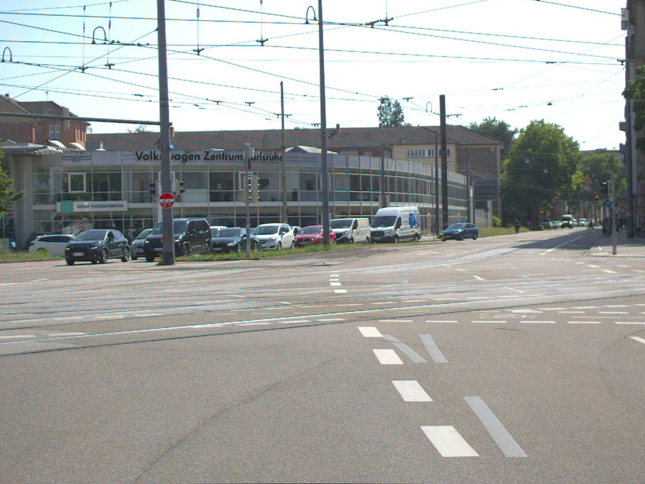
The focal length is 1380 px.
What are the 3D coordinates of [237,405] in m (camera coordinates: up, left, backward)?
(-1.42, 0.75, -12.10)

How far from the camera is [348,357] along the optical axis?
15.9 meters

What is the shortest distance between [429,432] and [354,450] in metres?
1.07

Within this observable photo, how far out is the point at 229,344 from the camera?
56.7ft

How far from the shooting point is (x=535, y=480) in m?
8.72

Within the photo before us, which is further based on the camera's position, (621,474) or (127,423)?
(127,423)

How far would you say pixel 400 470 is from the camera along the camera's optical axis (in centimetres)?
894

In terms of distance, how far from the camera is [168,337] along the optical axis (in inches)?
718

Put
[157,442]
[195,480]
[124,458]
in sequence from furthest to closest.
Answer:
[157,442] > [124,458] > [195,480]

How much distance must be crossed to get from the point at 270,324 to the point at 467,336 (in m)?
3.26

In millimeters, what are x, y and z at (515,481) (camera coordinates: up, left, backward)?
(-1482, -1203, -8643)

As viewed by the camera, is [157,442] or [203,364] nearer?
[157,442]

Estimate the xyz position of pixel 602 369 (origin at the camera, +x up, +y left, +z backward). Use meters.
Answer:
(-1.36, -3.00, -14.89)

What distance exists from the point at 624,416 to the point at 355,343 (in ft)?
20.6

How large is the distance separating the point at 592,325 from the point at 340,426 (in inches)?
394

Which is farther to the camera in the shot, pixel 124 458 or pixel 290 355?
pixel 290 355

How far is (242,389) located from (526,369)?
3466 millimetres

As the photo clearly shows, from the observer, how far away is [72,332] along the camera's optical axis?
63.0ft

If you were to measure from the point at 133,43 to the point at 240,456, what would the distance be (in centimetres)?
2042

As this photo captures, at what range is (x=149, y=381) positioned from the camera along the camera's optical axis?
538 inches

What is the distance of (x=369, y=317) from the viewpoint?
69.6ft

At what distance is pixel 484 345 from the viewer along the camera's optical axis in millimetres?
17308

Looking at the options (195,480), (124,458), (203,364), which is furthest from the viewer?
(203,364)
